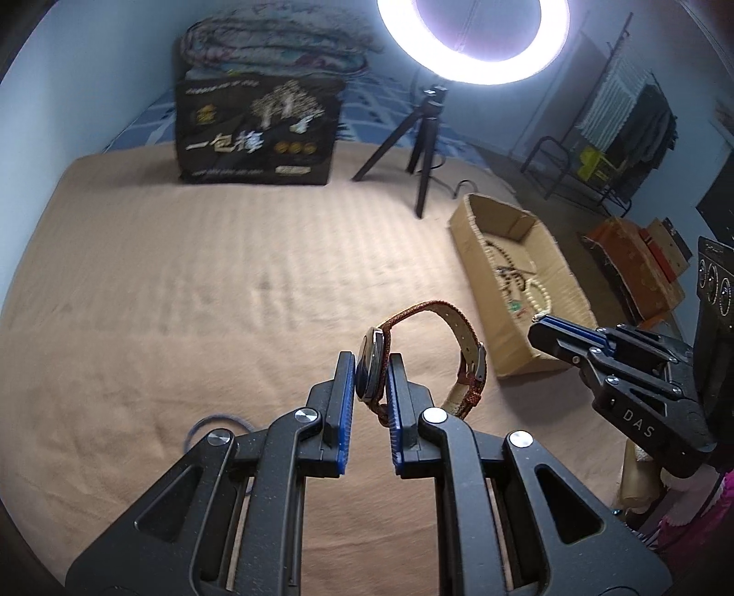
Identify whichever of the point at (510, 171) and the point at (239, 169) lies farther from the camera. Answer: The point at (510, 171).
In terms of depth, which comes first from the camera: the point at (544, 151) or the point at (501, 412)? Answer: The point at (501, 412).
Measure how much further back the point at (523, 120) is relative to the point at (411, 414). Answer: 153.0 cm.
